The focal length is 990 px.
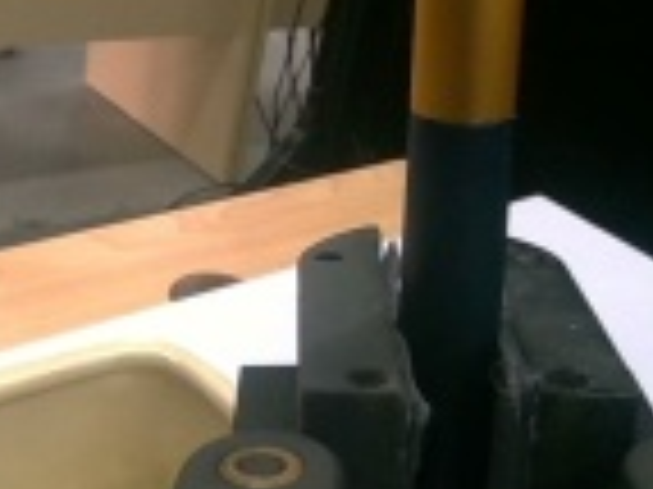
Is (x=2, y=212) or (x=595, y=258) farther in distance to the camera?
(x=2, y=212)

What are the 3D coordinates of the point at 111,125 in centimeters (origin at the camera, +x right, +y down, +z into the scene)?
(-47.6, -26.1, 222.2)

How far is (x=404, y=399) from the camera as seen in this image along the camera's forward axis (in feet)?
0.258

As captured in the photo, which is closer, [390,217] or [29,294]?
[29,294]

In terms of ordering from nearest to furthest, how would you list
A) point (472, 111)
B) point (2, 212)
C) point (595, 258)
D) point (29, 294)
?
point (472, 111), point (29, 294), point (595, 258), point (2, 212)

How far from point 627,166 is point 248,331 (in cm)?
71.2

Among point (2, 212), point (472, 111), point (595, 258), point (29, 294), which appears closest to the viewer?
point (472, 111)

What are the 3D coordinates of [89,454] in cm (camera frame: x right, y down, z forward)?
(-5.9, 5.3, 24.6)

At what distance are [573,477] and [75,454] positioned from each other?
18.7cm

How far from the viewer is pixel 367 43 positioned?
153.9 cm

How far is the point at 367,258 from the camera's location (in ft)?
0.342

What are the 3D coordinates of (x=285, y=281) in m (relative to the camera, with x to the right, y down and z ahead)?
(-0.020, 0.019, 0.497)

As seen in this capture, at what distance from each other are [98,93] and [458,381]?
2.357 m

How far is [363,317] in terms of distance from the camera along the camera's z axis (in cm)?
9.1

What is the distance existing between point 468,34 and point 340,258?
32 mm

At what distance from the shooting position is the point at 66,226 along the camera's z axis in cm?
182.3

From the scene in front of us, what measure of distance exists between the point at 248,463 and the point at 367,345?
0.65 inches

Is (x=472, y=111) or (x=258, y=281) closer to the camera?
(x=472, y=111)

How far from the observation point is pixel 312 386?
7.9 centimetres

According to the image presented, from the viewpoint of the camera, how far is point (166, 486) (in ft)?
0.836

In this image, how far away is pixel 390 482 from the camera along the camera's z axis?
7.9 cm

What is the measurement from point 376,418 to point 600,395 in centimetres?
1.8

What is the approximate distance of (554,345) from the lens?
8.6 centimetres
